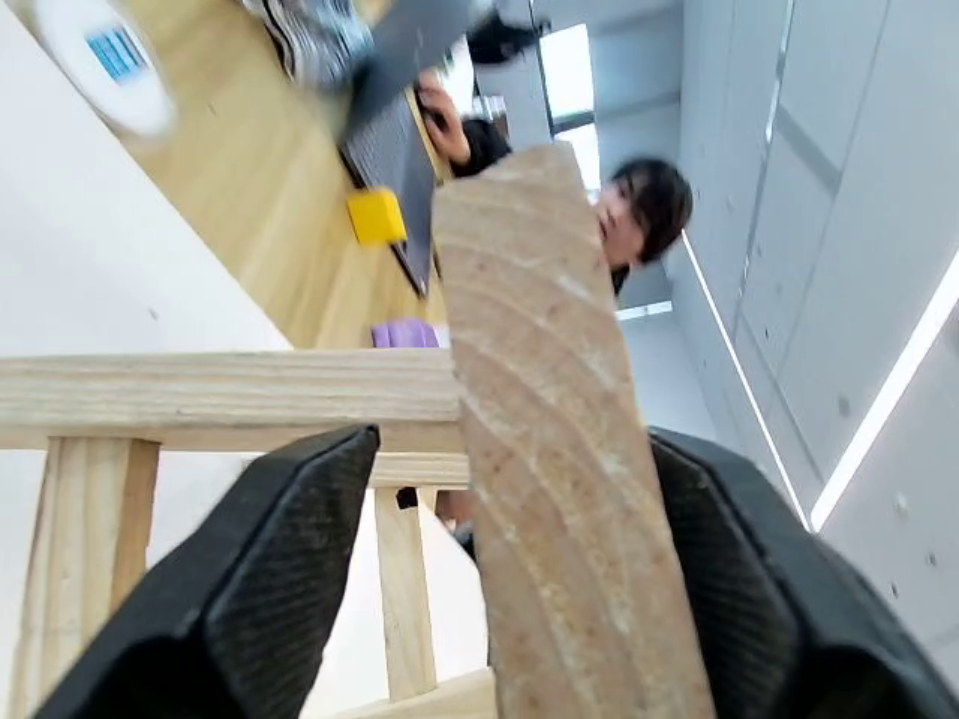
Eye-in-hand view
Input: please estimate depth for the wooden leg near <411, 667>
1. 334 millimeters 2. 196 millimeters
Output: 2. 196 millimeters
Input: How wide should I open the fingers to get around the yellow block near <375, 208>?
1. 103 millimeters 2. 23 millimeters 3. 38 millimeters 4. 63 millimeters
Output: 4. 63 millimeters
Input: Find the distance between the yellow block near <375, 208> and the wooden leg near <411, 667>.
1. 808 millimeters 2. 1962 millimeters 3. 518 millimeters 4. 1259 millimeters
Output: 3. 518 millimeters
Input: What is the distance between the camera and the yellow block near <375, 208>?
1. 564 millimeters 2. 1187 millimeters 3. 268 millimeters
Output: 1. 564 millimeters
